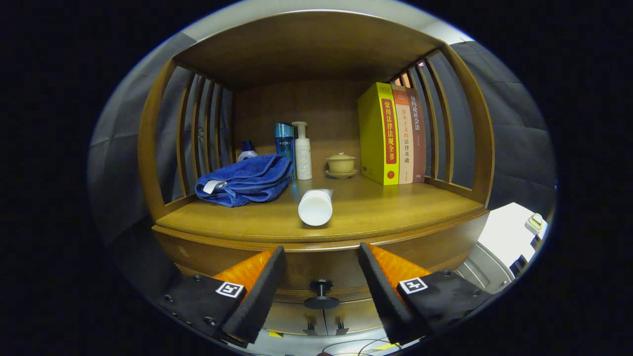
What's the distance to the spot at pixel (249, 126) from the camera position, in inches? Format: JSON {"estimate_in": 19.7}
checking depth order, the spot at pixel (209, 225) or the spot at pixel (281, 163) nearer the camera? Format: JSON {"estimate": "spot at pixel (209, 225)"}
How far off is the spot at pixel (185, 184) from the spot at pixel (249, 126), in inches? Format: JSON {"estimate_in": 13.1}
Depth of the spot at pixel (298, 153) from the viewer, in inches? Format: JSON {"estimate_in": 19.1}
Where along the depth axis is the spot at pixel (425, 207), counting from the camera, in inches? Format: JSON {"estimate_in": 8.7}
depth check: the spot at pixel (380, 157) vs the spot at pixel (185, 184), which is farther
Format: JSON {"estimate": "spot at pixel (380, 157)"}
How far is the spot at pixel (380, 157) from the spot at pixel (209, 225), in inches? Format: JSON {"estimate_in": 15.4}
